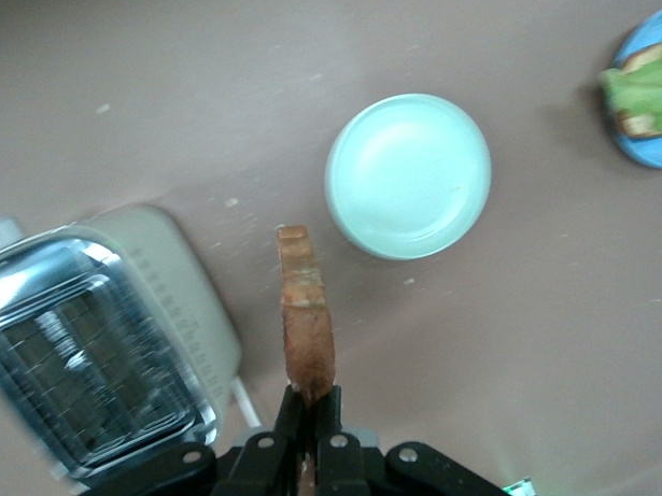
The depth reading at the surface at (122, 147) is 495 millimeters.
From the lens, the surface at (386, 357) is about 585 millimeters away.
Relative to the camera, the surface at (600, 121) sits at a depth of 532 millimeters.
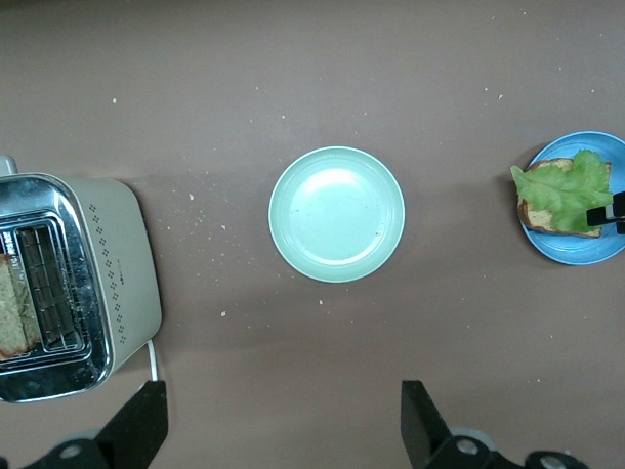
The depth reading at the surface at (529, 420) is 645 millimeters.
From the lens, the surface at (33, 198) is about 407 millimeters away.
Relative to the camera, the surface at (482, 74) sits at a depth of 586 millimeters.
